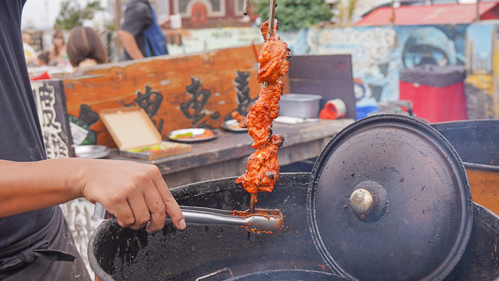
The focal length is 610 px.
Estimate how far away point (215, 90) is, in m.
2.806
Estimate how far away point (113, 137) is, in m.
2.374
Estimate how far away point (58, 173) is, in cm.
104.7
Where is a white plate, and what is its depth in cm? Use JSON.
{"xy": [190, 135], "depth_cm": 255.0}
